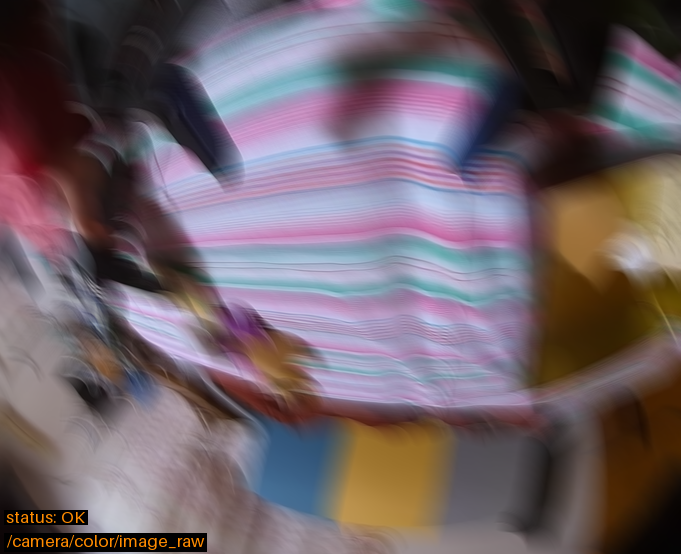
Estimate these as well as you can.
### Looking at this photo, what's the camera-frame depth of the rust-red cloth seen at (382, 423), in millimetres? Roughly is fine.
about 429 mm

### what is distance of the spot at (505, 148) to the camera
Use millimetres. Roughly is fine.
about 132 mm

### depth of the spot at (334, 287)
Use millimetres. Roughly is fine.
about 245 mm

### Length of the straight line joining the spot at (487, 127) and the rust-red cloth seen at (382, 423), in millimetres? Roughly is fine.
about 514 mm

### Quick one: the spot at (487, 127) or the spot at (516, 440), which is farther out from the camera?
the spot at (516, 440)

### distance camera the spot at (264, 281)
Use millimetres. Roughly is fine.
about 270 mm

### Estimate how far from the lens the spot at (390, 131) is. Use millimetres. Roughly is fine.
about 150 mm

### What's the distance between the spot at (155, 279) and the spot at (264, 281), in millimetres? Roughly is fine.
about 137 mm

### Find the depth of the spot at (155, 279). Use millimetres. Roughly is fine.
about 250 mm

